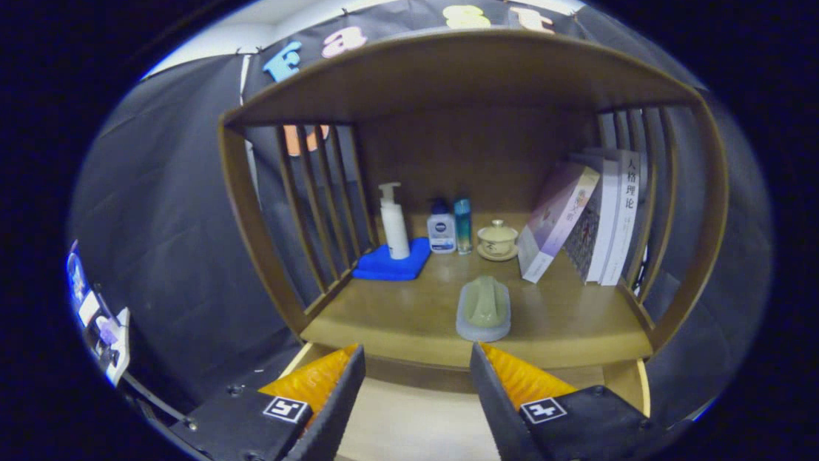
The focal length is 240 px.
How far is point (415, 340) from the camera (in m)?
0.303
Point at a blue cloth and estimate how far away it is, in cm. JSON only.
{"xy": [391, 268], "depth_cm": 46.1}
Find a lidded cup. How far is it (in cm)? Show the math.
Position in the image: (496, 240)
Opposite edges: (478, 240), (516, 241)
Span in the image = √((516 - 478)² + (241 - 240)²) = 38 px
Actual span ≈ 7.6 cm
Depth = focal length × actual span / span in the image = 240 × 7.6 / 38 = 48.0 cm
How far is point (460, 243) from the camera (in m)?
0.518
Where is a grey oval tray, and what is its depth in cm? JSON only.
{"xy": [484, 332], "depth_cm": 27.5}
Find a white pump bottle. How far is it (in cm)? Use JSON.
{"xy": [392, 222], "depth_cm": 48.8}
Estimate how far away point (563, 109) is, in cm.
32.4
